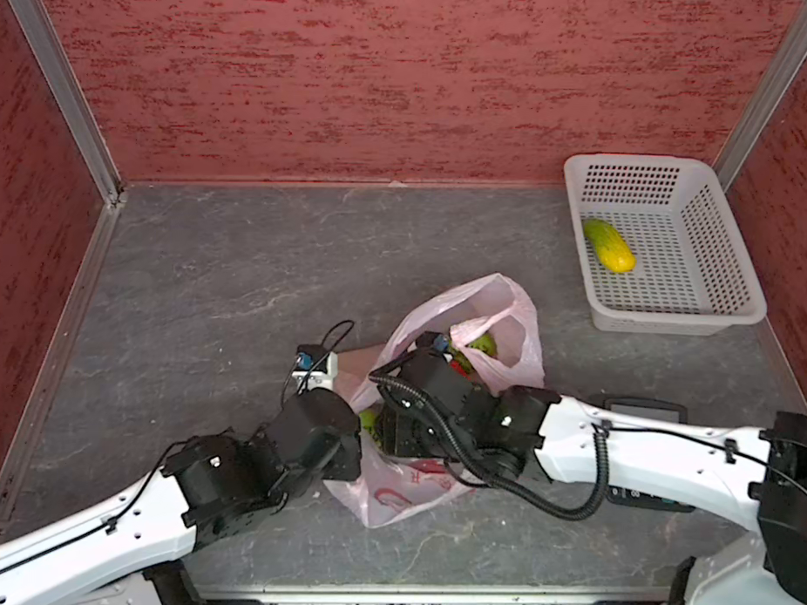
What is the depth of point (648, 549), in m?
0.83
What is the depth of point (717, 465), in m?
0.47
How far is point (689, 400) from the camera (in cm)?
96.2
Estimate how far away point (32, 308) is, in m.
1.02
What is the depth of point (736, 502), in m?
0.45
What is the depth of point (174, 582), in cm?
67.0
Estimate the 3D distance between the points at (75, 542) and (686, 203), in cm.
109.5
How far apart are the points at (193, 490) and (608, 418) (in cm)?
35.8
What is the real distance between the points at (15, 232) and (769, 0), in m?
1.22
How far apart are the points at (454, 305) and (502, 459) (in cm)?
24.9
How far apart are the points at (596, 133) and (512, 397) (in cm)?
72.4
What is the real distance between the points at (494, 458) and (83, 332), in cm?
74.6
